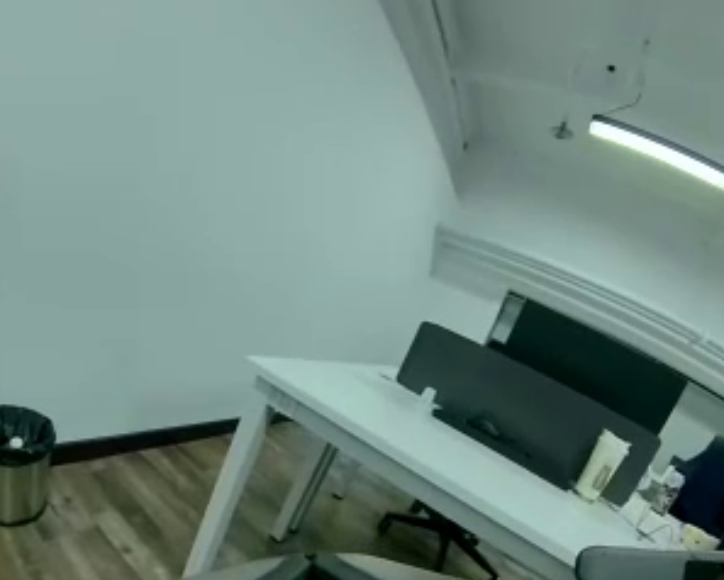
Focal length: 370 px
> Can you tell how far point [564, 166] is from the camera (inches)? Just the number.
155.0
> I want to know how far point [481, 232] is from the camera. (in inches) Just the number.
162.8
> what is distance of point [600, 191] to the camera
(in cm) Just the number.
375.1
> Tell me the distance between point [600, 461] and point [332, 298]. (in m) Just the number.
1.803
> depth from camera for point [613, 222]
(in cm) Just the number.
364.6
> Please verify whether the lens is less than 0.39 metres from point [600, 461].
no
